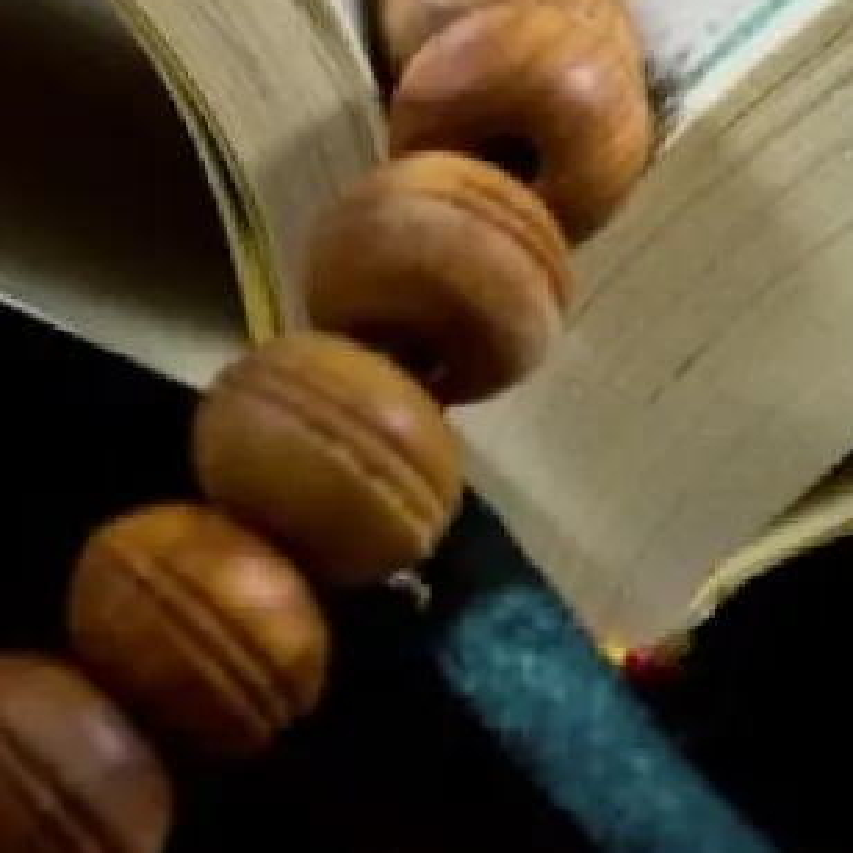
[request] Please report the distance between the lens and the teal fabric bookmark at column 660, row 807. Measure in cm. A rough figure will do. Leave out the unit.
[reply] 18
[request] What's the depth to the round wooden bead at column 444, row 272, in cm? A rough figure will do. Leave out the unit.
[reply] 19
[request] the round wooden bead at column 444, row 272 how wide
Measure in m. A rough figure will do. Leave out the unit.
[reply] 0.01
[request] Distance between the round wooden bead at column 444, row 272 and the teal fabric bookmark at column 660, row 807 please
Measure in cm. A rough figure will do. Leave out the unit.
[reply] 2
